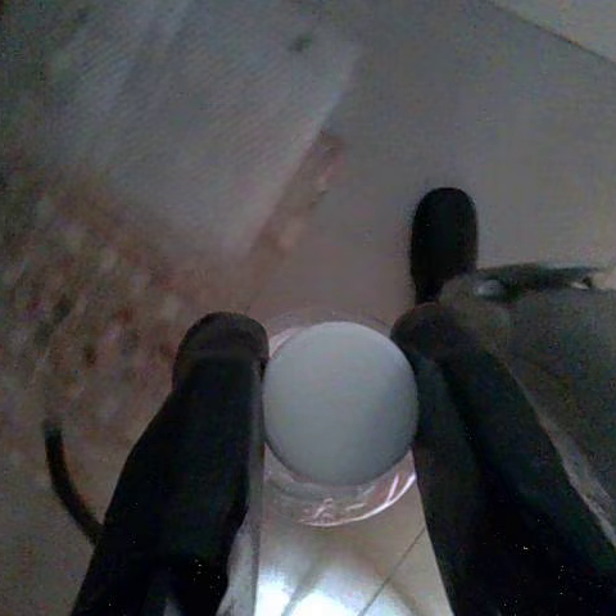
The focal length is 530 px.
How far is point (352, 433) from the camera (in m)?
0.085
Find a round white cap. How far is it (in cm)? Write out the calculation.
Position in the image: (338, 385)
Edges: (340, 322), (340, 484)
Size in the image = 484 - 322 = 162 px
Actual size ≈ 2.7 cm
Depth = focal length * actual size / size in the image = 530 * 2.7 / 162 = 8.8 cm
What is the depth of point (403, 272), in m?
0.600
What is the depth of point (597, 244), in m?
0.565
